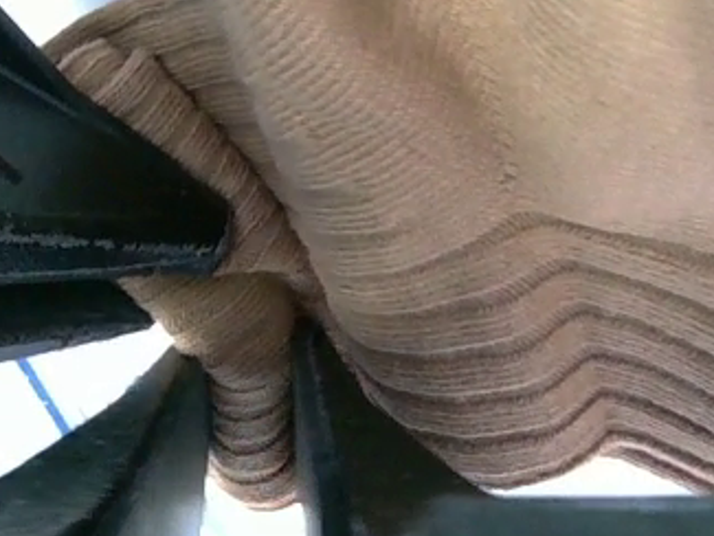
- Say whether the surface at (429, 196) sits closer to the lens than the surface at (190, 317) does.
- Yep.
- Depth-wise, the surface at (150, 510) or the surface at (420, 403): which comes first? Tell me briefly.
- I'd say the surface at (150, 510).
- Depth estimate for the surface at (135, 3), please. (in millimeters) Tell me briefly.
- Its depth is about 107 mm.
- What depth would a depth sensor at the camera report for the surface at (405, 209) (millimeters)? Tell me briefly.
- Roughly 106 mm from the viewpoint.
- Can you tell how far the surface at (436, 95) is from the camera (millimeters)? Tell me briefly.
- That's 99 mm.
